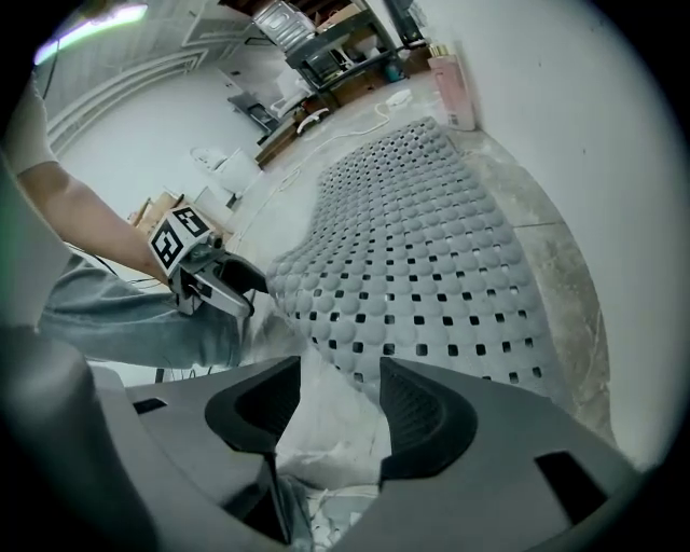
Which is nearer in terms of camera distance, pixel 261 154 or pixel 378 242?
pixel 378 242

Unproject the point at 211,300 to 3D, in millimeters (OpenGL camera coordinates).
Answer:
(-186, -33, -198)

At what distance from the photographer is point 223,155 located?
164.1cm

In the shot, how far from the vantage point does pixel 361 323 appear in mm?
164

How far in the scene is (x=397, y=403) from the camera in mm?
69

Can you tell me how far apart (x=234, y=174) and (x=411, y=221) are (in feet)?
7.67

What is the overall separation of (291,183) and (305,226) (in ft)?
1.47

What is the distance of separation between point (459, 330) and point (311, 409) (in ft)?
0.69

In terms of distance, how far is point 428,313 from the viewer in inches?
5.21

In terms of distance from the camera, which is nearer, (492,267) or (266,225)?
(492,267)

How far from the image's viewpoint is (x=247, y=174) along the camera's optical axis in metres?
1.69

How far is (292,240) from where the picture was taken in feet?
1.36

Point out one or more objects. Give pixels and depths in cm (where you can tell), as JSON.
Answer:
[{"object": "pink bottle", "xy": [452, 92]}, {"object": "mat", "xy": [431, 238], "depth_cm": 15.8}, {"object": "bathtub wall", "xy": [582, 109]}]

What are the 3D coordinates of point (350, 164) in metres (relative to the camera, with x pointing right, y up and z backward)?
(0.026, 0.301, -0.385)

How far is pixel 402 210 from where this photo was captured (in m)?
0.20

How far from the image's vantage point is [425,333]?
127mm

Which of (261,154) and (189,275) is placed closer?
(189,275)

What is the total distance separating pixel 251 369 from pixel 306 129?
2.61 meters
